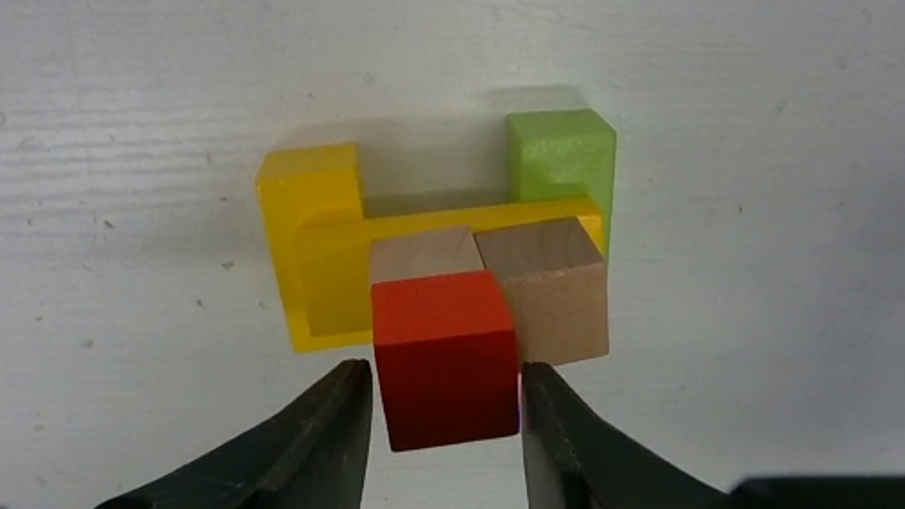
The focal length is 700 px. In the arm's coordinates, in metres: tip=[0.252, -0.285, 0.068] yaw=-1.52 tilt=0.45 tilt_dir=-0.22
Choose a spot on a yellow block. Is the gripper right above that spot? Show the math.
Yellow block: pixel (332, 251)
Spot straight below the gripper: (438, 409)
Gap right in the image ~ -0.022 m
Gap up in the image ~ 0.023 m
Image right, in the arm's axes = (cos(yaw), sin(yaw)) = (cos(-1.52), sin(-1.52)) = (0.051, -0.999)
Image up, in the arm's axes = (-sin(yaw), cos(yaw)) = (0.999, 0.051)
Move = gap right * image right + gap up * image up = -0.022 * (0.051, -0.999) + 0.023 * (0.999, 0.051) = (0.022, 0.023) m
Goal = tip + move = (0.252, -0.285) + (0.022, 0.023) = (0.274, -0.262) m
Distance to move = sqrt(0.022**2 + 0.023**2) = 0.032 m
Lined up (within 0.02 m)? 0.032 >= 0.02, so no
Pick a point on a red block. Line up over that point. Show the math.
Red block: pixel (443, 328)
Spot straight below the gripper: (438, 409)
Gap right in the image ~ 0.000 m
Gap up in the image ~ 0.025 m
Image right, in the arm's axes = (cos(yaw), sin(yaw)) = (cos(-1.52), sin(-1.52)) = (0.051, -0.999)
Image up, in the arm's axes = (-sin(yaw), cos(yaw)) = (0.999, 0.051)
Move = gap right * image right + gap up * image up = 0.000 * (0.051, -0.999) + 0.025 * (0.999, 0.051) = (0.025, 0.001) m
Goal = tip + move = (0.252, -0.285) + (0.025, 0.001) = (0.277, -0.284) m
Distance to move = sqrt(0.025**2 + 0.001**2) = 0.025 m
Already lined up (within 0.02 m)? 0.025 >= 0.02, so no
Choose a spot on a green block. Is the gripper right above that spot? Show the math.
Green block: pixel (563, 153)
Spot straight below the gripper: (438, 409)
Gap right in the image ~ 0.036 m
Gap up in the image ~ 0.043 m
Image right, in the arm's axes = (cos(yaw), sin(yaw)) = (cos(-1.52), sin(-1.52)) = (0.051, -0.999)
Image up, in the arm's axes = (-sin(yaw), cos(yaw)) = (0.999, 0.051)
Move = gap right * image right + gap up * image up = 0.036 * (0.051, -0.999) + 0.043 * (0.999, 0.051) = (0.045, -0.034) m
Goal = tip + move = (0.252, -0.285) + (0.045, -0.034) = (0.297, -0.319) m
Distance to move = sqrt(0.045**2 + (-0.034)**2) = 0.056 m
Lined up (within 0.02 m)? 0.056 >= 0.02, so no
